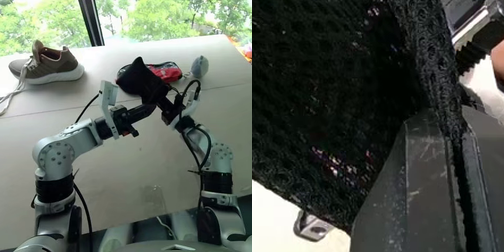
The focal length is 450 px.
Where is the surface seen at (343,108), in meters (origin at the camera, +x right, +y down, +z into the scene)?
(-0.008, -0.004, 0.104)

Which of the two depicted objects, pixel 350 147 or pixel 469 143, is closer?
pixel 469 143

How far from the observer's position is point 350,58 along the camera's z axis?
0.104 meters

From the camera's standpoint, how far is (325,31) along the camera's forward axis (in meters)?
0.100

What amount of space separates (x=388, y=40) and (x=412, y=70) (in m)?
0.011

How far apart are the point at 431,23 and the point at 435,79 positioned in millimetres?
17

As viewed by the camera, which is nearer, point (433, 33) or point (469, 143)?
point (469, 143)

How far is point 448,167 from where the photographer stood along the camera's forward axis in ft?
0.227

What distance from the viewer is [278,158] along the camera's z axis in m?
0.099

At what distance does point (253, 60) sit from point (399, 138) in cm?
3.8

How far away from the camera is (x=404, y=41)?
0.357 ft

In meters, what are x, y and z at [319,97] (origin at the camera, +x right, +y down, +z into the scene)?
(-0.013, -0.007, 0.102)

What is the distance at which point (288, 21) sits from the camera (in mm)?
95

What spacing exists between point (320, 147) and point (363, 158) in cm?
1.0

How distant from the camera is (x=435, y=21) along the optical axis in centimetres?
10.4

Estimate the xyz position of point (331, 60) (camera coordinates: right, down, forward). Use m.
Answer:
(-0.011, -0.015, 0.102)

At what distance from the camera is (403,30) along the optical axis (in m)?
0.108

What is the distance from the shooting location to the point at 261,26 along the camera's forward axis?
0.306 feet
